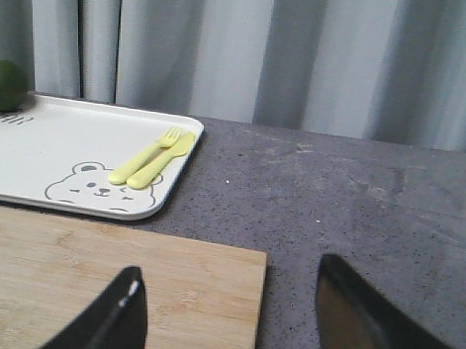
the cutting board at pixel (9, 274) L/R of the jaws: Left.
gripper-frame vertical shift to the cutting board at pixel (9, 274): Down: 5.5 in.
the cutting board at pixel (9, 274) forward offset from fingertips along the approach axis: 8.7 in.
